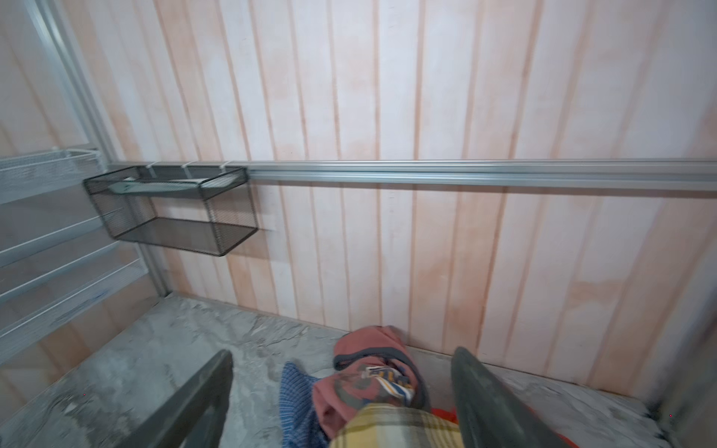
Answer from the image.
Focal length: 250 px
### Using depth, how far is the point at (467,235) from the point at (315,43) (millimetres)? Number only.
396

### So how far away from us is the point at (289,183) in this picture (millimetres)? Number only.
538

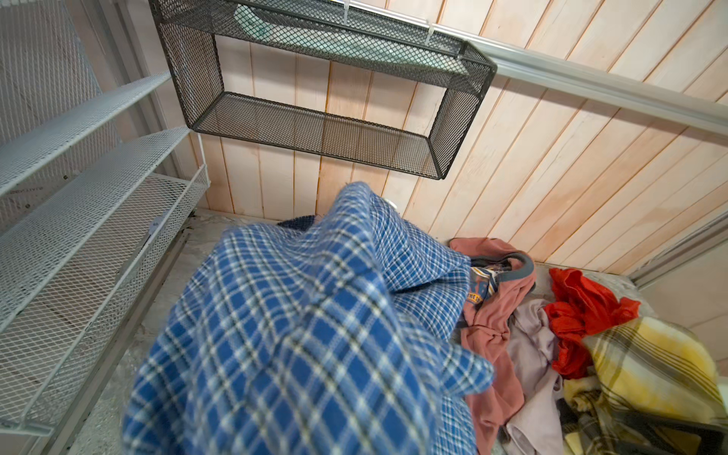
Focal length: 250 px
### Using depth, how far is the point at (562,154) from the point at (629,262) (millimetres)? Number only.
441

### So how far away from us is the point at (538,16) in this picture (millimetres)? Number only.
342

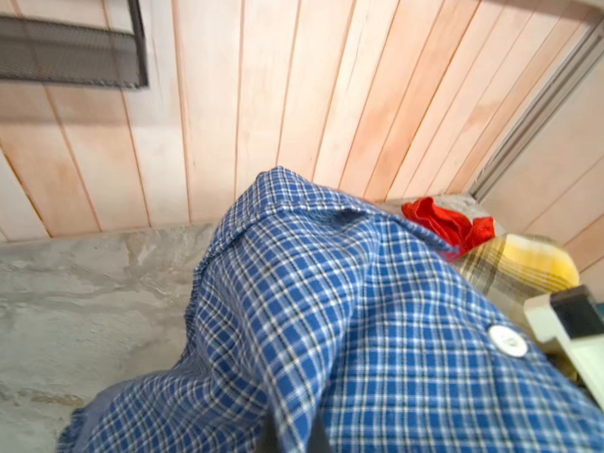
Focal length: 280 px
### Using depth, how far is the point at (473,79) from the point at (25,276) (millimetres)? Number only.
725

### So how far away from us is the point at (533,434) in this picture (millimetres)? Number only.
87

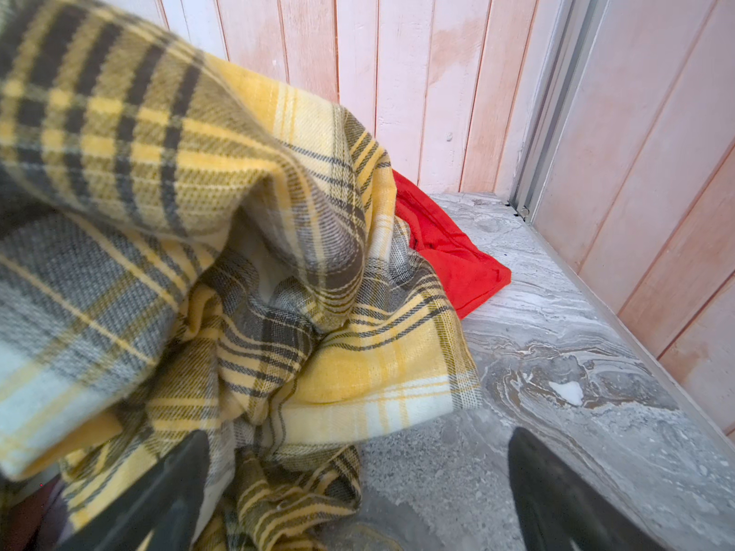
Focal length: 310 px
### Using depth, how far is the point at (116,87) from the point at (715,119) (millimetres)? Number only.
378

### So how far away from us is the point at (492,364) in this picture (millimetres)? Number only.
236

